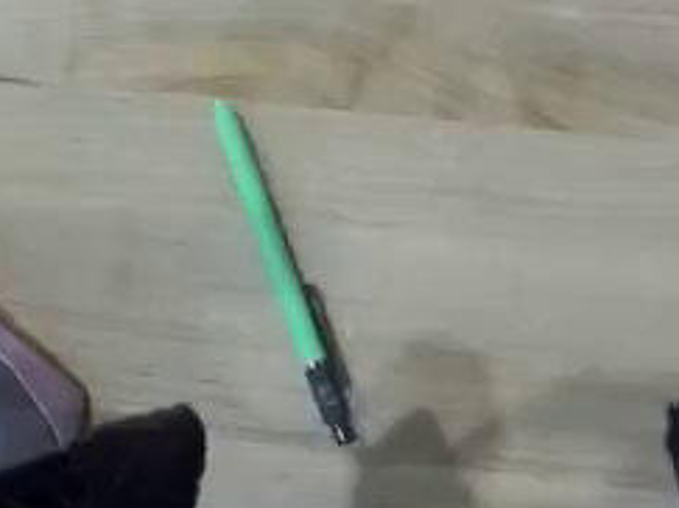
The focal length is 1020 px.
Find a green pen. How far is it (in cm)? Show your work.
Position in the image: (278, 272)
Edge pixels: (220, 100), (351, 441)
Size in pixels = sqrt((351 - 220)**2 + (441 - 100)**2) = 365 px
Physical size ~ 14.7 cm
Depth = focal length * physical size / size in pixels = 1020 * 14.7 / 365 = 41.1 cm
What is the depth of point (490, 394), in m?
0.397
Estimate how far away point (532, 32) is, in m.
0.409
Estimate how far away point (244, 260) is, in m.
0.409
